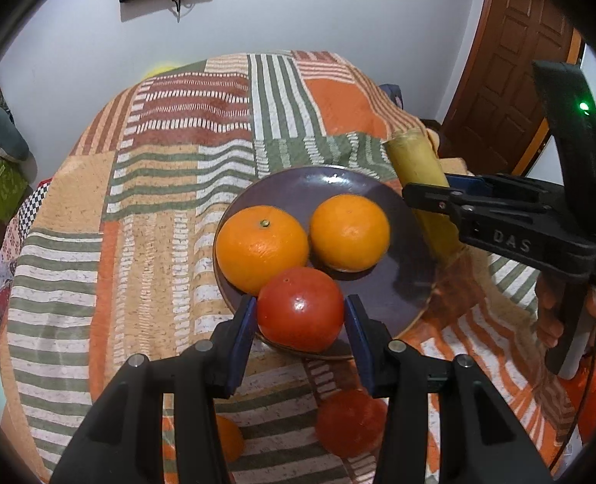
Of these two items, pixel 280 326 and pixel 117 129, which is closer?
pixel 280 326

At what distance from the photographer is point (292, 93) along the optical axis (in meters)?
0.35

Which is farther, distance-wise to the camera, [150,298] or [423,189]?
[150,298]

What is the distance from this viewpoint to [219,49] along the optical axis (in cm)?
78.0

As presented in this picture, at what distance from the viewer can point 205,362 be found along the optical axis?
0.07 meters

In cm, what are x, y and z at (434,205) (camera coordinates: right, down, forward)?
(8.7, -2.4, 13.3)

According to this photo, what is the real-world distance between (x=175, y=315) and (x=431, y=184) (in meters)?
0.22

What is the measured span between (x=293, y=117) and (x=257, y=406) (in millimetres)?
358

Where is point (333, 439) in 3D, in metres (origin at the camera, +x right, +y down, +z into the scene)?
(0.020, 0.112, 0.098)

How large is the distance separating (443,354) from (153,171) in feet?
1.14

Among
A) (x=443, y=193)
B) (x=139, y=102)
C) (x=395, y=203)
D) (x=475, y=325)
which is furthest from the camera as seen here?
(x=139, y=102)

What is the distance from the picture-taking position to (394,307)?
172 millimetres

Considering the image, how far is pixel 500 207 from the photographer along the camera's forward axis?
8.8 centimetres

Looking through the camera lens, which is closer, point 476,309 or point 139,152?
point 476,309

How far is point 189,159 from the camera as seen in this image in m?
0.26

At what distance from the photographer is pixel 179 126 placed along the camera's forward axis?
0.870 feet

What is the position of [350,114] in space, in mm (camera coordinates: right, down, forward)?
(85, -209, 341)

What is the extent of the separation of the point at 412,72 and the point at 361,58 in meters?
0.50

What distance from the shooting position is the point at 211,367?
0.07 metres

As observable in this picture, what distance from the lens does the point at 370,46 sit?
1.00 m

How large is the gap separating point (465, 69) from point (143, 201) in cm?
227.2

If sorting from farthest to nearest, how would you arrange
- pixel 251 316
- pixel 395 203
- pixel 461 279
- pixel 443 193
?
pixel 395 203, pixel 461 279, pixel 443 193, pixel 251 316

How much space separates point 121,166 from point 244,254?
23.1 centimetres
